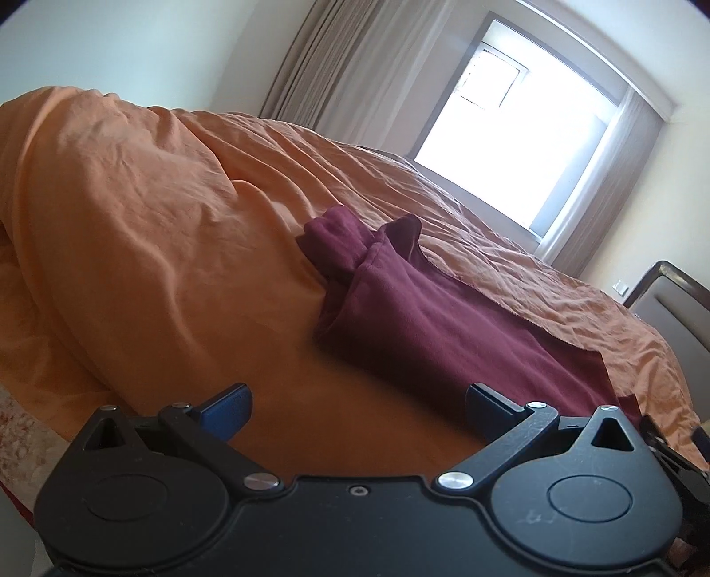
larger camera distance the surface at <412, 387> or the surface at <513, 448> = surface at <412, 387>
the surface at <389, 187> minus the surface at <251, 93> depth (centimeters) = -152
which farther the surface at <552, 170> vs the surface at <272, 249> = surface at <552, 170>
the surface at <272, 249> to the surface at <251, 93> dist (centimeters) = 268
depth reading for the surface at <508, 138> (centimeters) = 267
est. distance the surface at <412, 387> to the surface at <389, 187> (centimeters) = 55
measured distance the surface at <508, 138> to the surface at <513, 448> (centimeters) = 338
